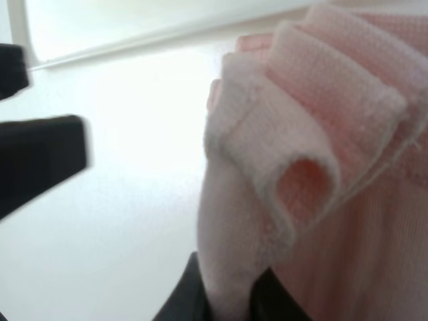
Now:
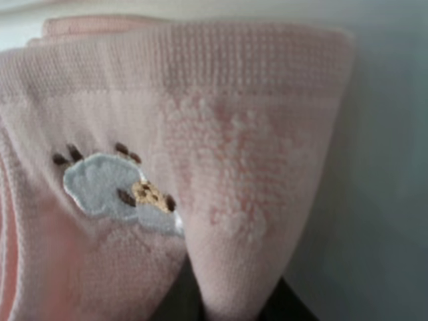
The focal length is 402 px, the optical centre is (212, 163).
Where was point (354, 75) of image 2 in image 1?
out of view
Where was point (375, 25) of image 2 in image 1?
out of view
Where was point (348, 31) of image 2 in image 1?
out of view
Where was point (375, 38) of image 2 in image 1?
out of view
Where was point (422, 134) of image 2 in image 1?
out of view
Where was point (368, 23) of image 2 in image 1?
out of view
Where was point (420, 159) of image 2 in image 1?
out of view
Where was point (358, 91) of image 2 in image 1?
out of view
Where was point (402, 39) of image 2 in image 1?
out of view
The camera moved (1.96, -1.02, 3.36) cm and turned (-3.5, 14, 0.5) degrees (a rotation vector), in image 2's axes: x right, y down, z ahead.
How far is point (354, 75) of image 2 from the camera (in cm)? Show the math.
In image 1: out of view, so can't triangulate
Depth ≈ 10.0 cm
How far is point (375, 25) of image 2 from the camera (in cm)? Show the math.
In image 1: out of view, so can't triangulate
Depth ≈ 9.4 cm
